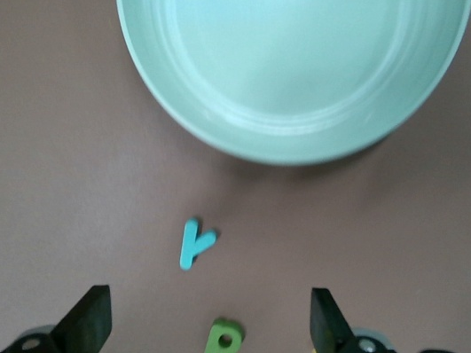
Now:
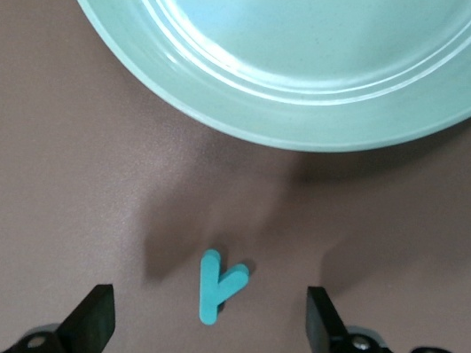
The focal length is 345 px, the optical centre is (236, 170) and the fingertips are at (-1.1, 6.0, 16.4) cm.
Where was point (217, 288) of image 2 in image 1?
[194, 245]
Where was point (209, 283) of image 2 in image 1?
[189, 241]
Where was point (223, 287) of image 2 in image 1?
[198, 245]
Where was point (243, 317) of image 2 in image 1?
[210, 266]
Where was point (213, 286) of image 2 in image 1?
[191, 243]
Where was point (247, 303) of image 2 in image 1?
[213, 257]
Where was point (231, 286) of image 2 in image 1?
[204, 244]
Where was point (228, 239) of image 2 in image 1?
[204, 212]
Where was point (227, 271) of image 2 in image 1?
[201, 234]
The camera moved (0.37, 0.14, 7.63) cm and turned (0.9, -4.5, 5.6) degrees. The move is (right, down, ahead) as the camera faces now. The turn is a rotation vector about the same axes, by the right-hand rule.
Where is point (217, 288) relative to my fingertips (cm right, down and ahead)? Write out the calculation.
In image 1: (194, 245)
Lens distortion: small
Without the rotation = (194, 245) rotated by (-0.9, 4.5, -5.6) degrees = (229, 253)
Parallax in y = 253 − 288 = -35 px
Pixels from centre = 253 − 170 = 83 px
Depth = (focal length × move down − pixels from centre × move ahead) ÷ parallax = (345 × 0.14 − 83 × 7.63) ÷ (-35) = (48.3 − 633.29) ÷ (-35) = -584.99 ÷ (-35) = 16.7 cm
Right of the camera = (x − centre x) × depth ÷ focal length = (217 − 236) × 16.7 ÷ 345 = -0.9 cm
Down from the camera = (y − centre y) × depth ÷ focal length = (288 − 170) × 16.7 ÷ 345 = 5.7 cm
From the fingertips = (right, down, depth) − fingertips = (-0.9, 5.7, 16.7) − (-1.1, 6.0, 16.4) = (0.2, -0.3, 0.3) cm
Between the fingers? yes
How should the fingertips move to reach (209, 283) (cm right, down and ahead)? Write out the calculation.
In image 1: (189, 241)
Lens distortion: small
Without the rotation = (189, 241) rotated by (-0.9, 4.5, -5.6) degrees = (224, 249)
Parallax in y = 249 − 283 = -34 px
Pixels from centre = 249 − 170 = 79 px
Depth = (focal length × move down − pixels from centre × move ahead) ÷ parallax = (345 × 0.14 − 79 × 7.63) ÷ (-34) = (48.3 − 602.77) ÷ (-34) = -554.47 ÷ (-34) = 16.3 cm
Right of the camera = (x − centre x) × depth ÷ focal length = (209 − 236) × 16.3 ÷ 345 = -1.3 cm
Down from the camera = (y − centre y) × depth ÷ focal length = (283 − 170) × 16.3 ÷ 345 = 5.3 cm
From the fingertips = (right, down, depth) − fingertips = (-1.3, 5.3, 16.3) − (-1.1, 6.0, 16.4) = (-0.2, -0.7, -0.1) cm
Between the fingers? yes
